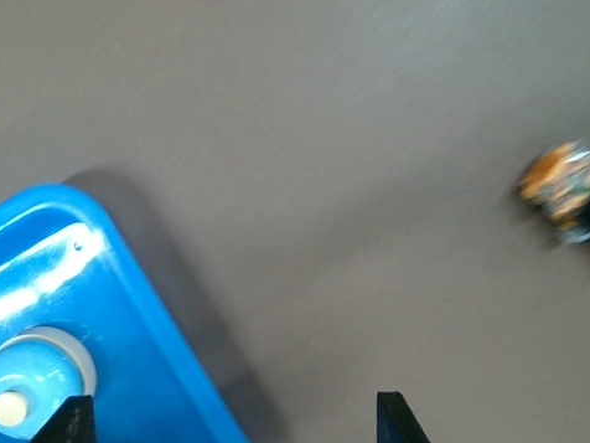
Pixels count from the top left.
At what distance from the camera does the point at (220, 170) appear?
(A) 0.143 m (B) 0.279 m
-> B
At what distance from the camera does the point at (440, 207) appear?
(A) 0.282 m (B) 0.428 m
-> A
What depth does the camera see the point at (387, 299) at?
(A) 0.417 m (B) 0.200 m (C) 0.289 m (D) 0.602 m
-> C
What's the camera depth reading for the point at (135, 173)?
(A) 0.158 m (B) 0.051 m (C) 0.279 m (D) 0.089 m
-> C
